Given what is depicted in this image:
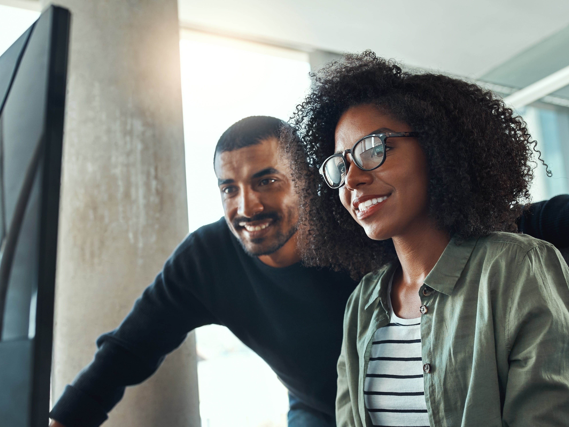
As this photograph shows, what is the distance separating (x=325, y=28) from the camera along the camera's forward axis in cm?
305

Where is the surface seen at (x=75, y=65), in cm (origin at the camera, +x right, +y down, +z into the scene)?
(-66, -47, 169)

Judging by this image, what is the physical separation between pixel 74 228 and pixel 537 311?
133 cm

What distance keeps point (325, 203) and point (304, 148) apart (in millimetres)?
167

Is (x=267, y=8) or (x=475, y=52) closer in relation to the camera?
(x=267, y=8)

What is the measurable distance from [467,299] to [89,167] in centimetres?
122

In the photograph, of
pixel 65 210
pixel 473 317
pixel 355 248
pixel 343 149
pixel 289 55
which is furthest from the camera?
pixel 289 55

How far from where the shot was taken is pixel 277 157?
1.59 meters

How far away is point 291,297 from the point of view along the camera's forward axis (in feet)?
5.14

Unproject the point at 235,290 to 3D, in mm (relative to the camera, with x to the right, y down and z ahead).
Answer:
(-148, 236, 1600)

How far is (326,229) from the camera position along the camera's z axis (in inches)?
55.0

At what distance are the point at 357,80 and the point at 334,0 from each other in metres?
1.87

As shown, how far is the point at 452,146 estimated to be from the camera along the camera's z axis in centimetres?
110

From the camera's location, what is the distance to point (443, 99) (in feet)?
3.74

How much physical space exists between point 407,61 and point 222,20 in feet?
4.38

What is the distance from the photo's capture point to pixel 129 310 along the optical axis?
162cm

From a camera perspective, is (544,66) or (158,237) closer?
(158,237)

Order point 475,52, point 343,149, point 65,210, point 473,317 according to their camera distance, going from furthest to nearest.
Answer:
point 475,52, point 65,210, point 343,149, point 473,317

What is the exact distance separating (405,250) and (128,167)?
3.15 ft

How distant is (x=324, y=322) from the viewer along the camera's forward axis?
1.53 meters

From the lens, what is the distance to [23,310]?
0.51 meters

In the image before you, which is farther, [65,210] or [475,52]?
[475,52]

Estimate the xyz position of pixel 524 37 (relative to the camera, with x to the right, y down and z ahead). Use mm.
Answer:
(1597, -1167, 3348)
